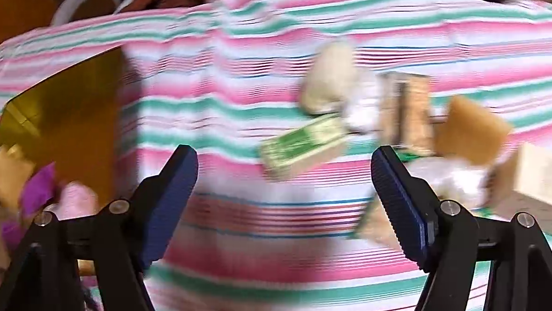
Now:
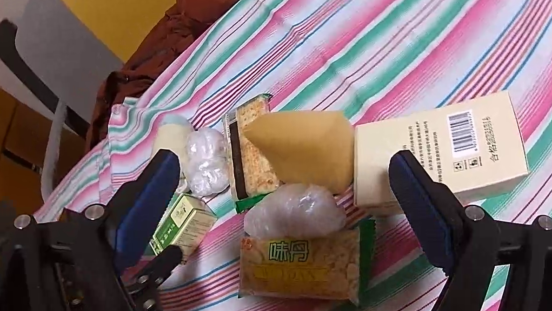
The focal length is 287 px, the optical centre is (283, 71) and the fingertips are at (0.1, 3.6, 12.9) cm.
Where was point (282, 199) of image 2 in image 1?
[460, 163]
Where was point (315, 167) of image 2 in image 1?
[484, 154]
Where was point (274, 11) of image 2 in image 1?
[447, 21]
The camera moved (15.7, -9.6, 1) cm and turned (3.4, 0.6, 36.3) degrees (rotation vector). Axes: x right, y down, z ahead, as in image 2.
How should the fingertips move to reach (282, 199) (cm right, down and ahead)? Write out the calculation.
Same point in image 1: (460, 163)
Lens distortion: too large to triangulate
Depth ≈ 17.6 cm
Right of the camera ≈ -0.1 cm
Down from the camera ≈ 8.4 cm
From the fingertips = (right, down, depth) − fingertips = (-0.1, 8.4, 17.6) − (0.1, 3.6, 12.9) = (-0.2, 4.8, 4.7) cm
Is that point where the fingertips would close? no
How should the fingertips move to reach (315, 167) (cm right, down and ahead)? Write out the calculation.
Same point in image 1: (484, 154)
Lens distortion: too large to triangulate
Depth ≈ 17.7 cm
Right of the camera ≈ 2.1 cm
Down from the camera ≈ 6.2 cm
From the fingertips = (right, down, depth) − fingertips = (2.1, 6.2, 17.7) − (0.1, 3.6, 12.9) = (2.0, 2.6, 4.8) cm
Is that point where the fingertips would close? no
